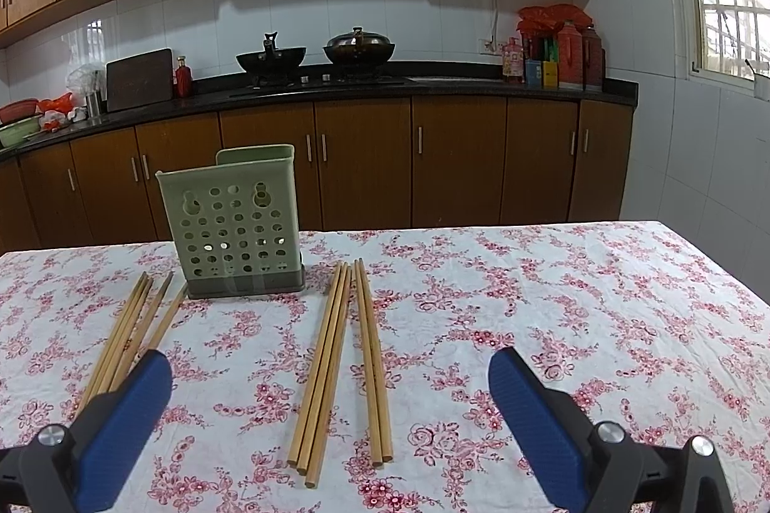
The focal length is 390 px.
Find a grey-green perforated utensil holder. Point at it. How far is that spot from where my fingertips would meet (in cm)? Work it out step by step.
Where the fingertips would meet: pixel (334, 353), depth ≈ 12.9 cm
Grey-green perforated utensil holder: pixel (233, 213), depth ≈ 35.9 cm
Ahead = object depth - fingertip depth = 35.9 - 12.9 = 23.0 cm
Right of the fingertips ≈ -9.4 cm
Down from the fingertips ≈ -6.9 cm
Distance = √(ahead² + right² + down²) = √(23.0² + (-9.4)² + (-6.9)²) = 25.8 cm
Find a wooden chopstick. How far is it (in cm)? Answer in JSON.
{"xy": [324, 329], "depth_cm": 33.6}
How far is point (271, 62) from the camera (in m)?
1.469
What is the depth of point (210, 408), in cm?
26.1
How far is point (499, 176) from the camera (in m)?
1.525
